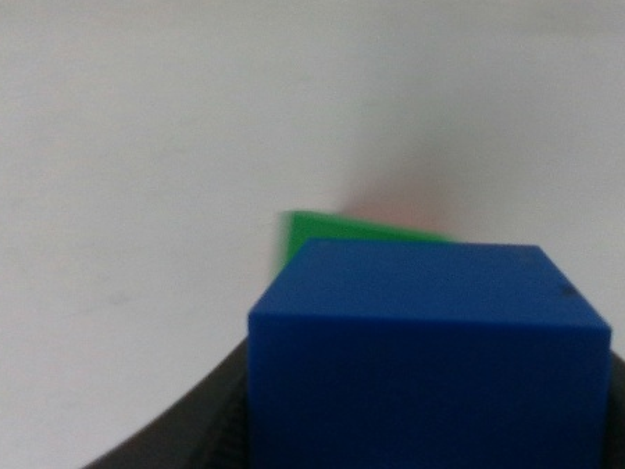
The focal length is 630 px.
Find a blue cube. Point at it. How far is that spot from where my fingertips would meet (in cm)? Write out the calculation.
Where the fingertips would meet: at (410, 391), depth ≈ 11.9 cm
Blue cube: at (431, 344), depth ≈ 9.1 cm
Forward = object depth - fingertip depth = 9.1 - 11.9 = -2.8 cm
Right of the fingertips ≈ 0.1 cm
Down from the fingertips ≈ -1.4 cm
Straight-line distance = sqrt(forward^2 + right^2 + down^2) = sqrt((-2.8)^2 + 0.1^2 + (-1.4)^2) = 3.1 cm
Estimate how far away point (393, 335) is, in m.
0.09
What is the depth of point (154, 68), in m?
0.28
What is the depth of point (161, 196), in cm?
27.8
